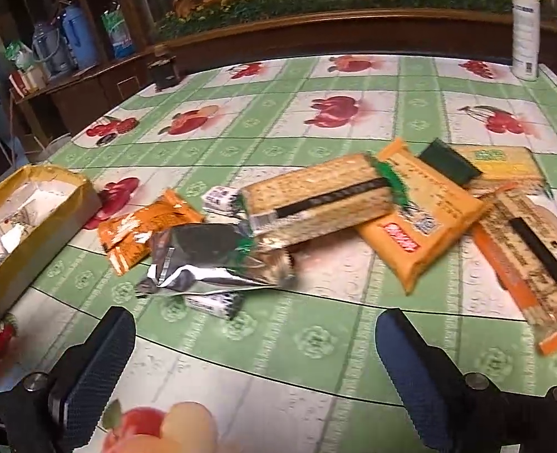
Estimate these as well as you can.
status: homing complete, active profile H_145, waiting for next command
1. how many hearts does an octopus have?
Three
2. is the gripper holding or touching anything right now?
No, the fingers are open with nothing between them.
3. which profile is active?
H_145
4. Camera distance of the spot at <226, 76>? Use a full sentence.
The spot at <226, 76> sits 593 mm from the camera.
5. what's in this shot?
A table with a green and white fruit-patterned cloth holds several snack packs, a silver pouch and an open yellow-edged box, with jugs on a shelf in the background.
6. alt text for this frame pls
Packaged snacks scattered on a fruit-print checked tablecloth, seen between two gripper fingers.
